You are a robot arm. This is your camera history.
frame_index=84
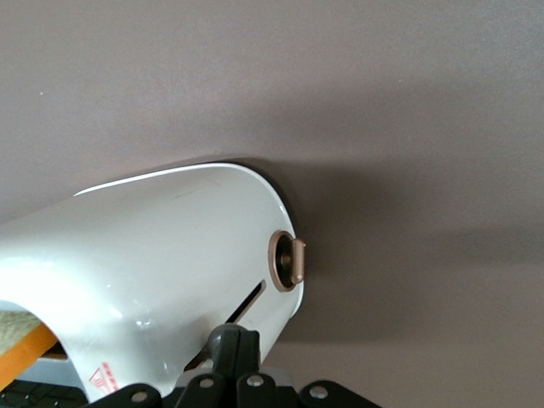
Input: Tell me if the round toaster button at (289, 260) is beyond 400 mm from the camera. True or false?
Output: false
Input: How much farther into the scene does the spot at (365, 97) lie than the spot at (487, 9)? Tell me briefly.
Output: Approximately 36 mm.
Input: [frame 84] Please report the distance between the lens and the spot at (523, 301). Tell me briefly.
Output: 239 mm from the camera.
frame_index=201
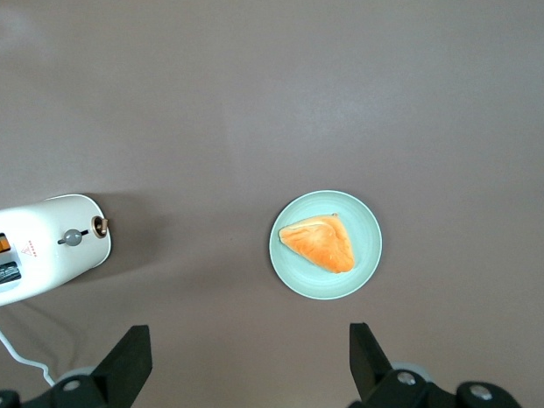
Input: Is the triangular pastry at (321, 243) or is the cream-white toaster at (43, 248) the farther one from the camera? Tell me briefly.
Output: The triangular pastry.
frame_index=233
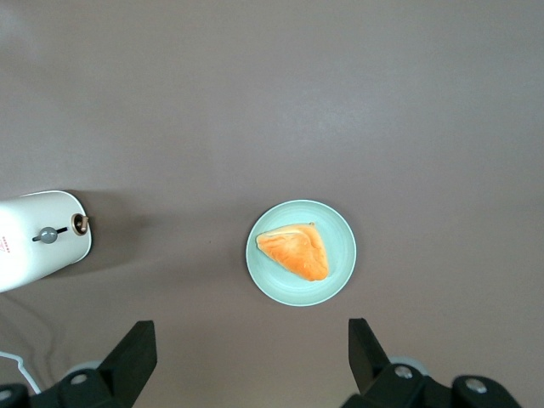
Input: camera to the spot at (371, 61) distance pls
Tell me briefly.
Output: 571 mm from the camera.
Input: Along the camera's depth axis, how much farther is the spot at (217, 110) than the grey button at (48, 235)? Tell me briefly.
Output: That's about 116 mm.
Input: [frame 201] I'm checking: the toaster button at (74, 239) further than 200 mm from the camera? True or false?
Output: true
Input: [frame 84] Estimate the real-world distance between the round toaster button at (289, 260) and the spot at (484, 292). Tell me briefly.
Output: Estimated: 129 mm.
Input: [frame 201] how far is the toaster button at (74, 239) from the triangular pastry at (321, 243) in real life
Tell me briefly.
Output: Somewhere around 374 mm.
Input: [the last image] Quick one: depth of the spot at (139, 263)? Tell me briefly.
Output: I'd say 615 mm.
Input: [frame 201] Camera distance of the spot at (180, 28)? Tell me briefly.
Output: The spot at (180, 28) sits about 572 mm away.
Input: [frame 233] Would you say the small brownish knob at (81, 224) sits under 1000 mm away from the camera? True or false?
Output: true
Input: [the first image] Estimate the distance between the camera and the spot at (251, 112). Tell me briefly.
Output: Depth: 270 mm.
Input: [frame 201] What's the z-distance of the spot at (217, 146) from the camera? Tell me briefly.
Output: It's roughly 597 mm from the lens.
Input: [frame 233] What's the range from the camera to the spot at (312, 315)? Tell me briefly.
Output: Close to 633 mm.
